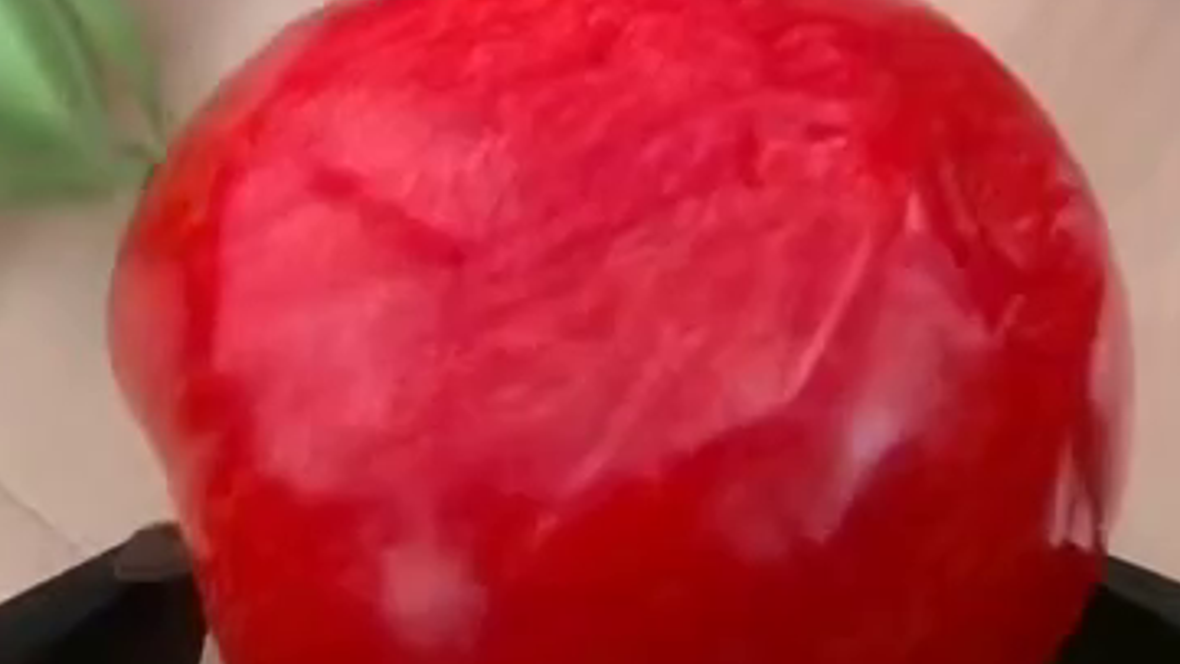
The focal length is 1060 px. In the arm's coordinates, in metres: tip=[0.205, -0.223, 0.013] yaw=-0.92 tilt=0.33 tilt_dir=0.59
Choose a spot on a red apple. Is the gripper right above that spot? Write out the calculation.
Red apple: pixel (622, 322)
Where the gripper would land: (586, 580)
Error right in the image ≈ -0.002 m
Error up in the image ≈ 0.023 m
Image right, in the arm's axes = (cos(yaw), sin(yaw)) = (cos(-0.92), sin(-0.92)) = (0.606, -0.796)
Image up, in the arm's axes = (-sin(yaw), cos(yaw)) = (0.796, 0.606)
Move = error right × image right + error up × image up = -0.002 × (0.606, -0.796) + 0.023 × (0.796, 0.606) = (0.017, 0.016) m
Goal = tip + move = (0.205, -0.223) + (0.017, 0.016) = (0.222, -0.207) m
Distance to move = √(0.017² + 0.016²) = 0.023 m
Lined up (within 0.02 m)? 0.023 ≥ 0.02, so no
